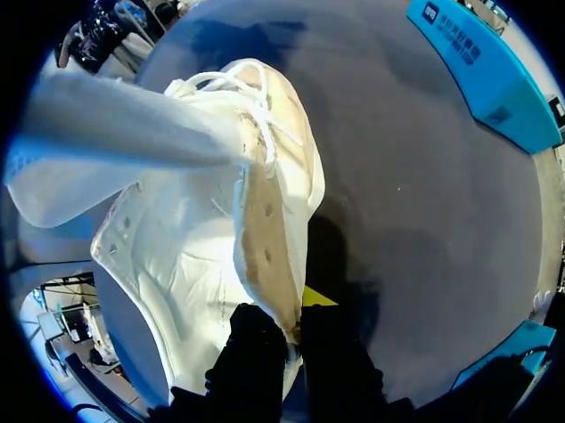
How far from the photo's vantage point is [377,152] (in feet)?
0.518

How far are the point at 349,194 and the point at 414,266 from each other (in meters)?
0.097

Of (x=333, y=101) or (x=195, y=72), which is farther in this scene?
(x=195, y=72)

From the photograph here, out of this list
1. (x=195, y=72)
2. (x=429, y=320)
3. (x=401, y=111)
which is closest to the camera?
(x=429, y=320)

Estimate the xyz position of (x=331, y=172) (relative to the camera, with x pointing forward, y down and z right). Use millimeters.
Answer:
(162, -35, 44)

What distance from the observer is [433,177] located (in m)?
0.147

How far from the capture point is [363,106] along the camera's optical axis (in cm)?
16.5

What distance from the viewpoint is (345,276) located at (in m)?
0.150

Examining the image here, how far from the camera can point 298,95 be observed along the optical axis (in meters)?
0.175

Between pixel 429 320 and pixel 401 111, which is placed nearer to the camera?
pixel 429 320

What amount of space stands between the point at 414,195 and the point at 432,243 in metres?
0.053

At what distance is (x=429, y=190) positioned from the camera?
147 millimetres

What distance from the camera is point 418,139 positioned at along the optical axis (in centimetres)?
15.3

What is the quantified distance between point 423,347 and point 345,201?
200 mm

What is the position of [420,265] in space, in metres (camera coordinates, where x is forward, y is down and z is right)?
(0.140, 0.052, 0.133)

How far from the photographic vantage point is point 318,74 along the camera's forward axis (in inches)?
6.94

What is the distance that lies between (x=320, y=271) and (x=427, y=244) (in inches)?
4.38

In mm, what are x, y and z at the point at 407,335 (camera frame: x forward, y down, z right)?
(132, 131, 130)

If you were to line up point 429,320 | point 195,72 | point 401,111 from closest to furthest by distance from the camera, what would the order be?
point 429,320
point 401,111
point 195,72

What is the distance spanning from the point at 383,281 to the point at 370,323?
0.044m

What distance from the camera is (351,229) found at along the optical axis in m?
0.154

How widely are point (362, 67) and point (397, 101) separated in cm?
6.7
